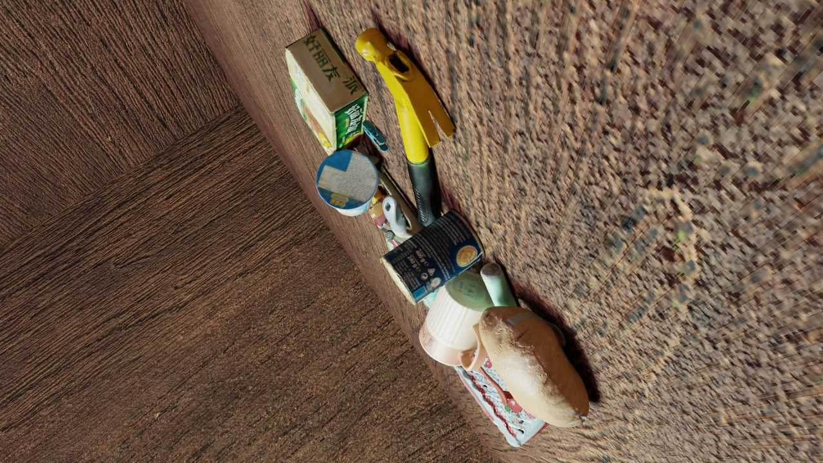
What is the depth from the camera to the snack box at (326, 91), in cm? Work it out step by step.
Edge pixels: (288, 44), (354, 144)
True size across the view ≈ 17.8 cm
Size in the image = sqrt((354 - 288)^2 + (144 - 44)^2) = 120 px
Focal length ≈ 590 px
Depth = focal length * true size / size in the image = 590 * 17.8 / 120 = 87.5 cm
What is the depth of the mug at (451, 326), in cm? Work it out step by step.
Edge pixels: (467, 270), (468, 370)
True size across the view ≈ 13.3 cm
Size in the image = sqrt((468 - 467)^2 + (370 - 270)^2) = 100 px
Depth = focal length * true size / size in the image = 590 * 13.3 / 100 = 78.5 cm
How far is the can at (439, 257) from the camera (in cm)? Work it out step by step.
Edge pixels: (394, 282), (473, 229)
True size across the view ≈ 11.9 cm
Size in the image = sqrt((473 - 394)^2 + (282 - 229)^2) = 95 px
Depth = focal length * true size / size in the image = 590 * 11.9 / 95 = 73.9 cm
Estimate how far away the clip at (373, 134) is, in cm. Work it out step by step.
Edge pixels: (363, 121), (388, 150)
True size across the view ≈ 5.5 cm
Size in the image = sqrt((388 - 363)^2 + (150 - 121)^2) = 38 px
Depth = focal length * true size / size in the image = 590 * 5.5 / 38 = 85.4 cm
